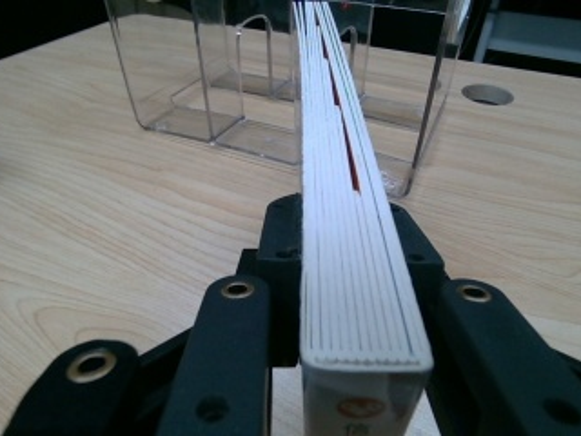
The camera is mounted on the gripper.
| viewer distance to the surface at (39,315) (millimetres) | 207 |
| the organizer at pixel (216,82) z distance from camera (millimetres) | 297 |
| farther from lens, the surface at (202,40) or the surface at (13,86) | surface at (13,86) |
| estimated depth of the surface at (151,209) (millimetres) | 269 |
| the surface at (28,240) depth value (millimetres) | 251 |
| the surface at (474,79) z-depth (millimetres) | 418 |
